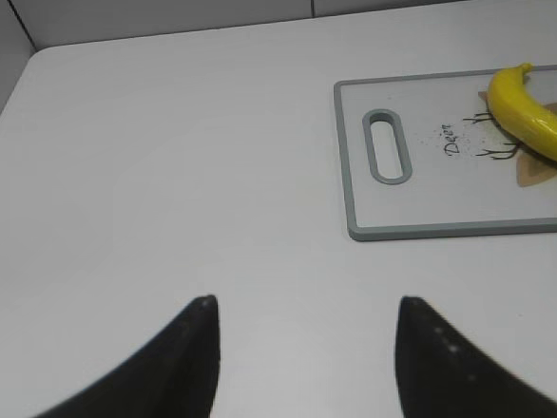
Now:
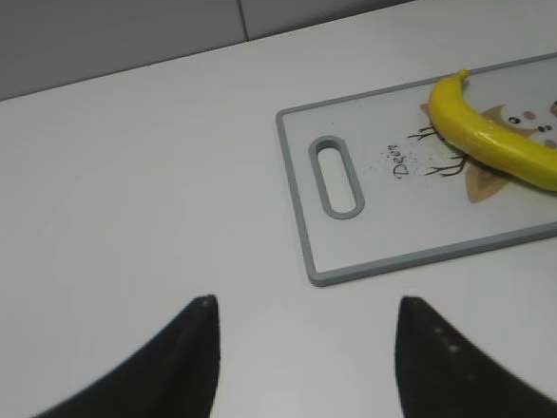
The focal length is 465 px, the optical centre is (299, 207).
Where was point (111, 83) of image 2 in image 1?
[181, 39]
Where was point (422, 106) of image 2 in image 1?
[481, 94]
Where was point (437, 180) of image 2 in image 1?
[488, 161]
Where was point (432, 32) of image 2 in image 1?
[499, 30]
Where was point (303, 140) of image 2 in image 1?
[358, 110]
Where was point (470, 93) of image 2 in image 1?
[531, 87]
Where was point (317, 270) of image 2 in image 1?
[358, 225]
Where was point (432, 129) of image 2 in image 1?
[488, 115]
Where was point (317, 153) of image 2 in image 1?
[370, 124]
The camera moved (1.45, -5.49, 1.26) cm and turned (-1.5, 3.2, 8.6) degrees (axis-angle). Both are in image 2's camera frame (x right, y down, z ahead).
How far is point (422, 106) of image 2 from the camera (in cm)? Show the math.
Match in image 1: (481, 94)
Lens distortion: small
Without the rotation = (481, 94) rotated by (1.5, -3.2, -8.6) degrees = (434, 60)
Parallax in y = 60 - 106 = -46 px
Pixels from centre = 60 - 207 = -147 px
Depth = (focal length * move down - pixels from centre * move ahead) / parallax = (465 * (-5.49) - (-147) * 1.26) / (-46) = (-2552.85 - (-185.22)) / (-46) = -2367.63 / (-46) = 51.5 cm
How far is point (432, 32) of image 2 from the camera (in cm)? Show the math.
Match in image 1: (499, 30)
Lens distortion: small
Without the rotation = (499, 30) rotated by (1.5, -3.2, -8.6) degrees = (442, -6)
Parallax in y = -6 - 32 = -38 px
Pixels from centre = -6 - 207 = -213 px
Depth = (focal length * move down - pixels from centre * move ahead) / parallax = (465 * (-5.49) - (-213) * 1.26) / (-38) = (-2552.85 - (-268.38)) / (-38) = -2284.47 / (-38) = 60.1 cm
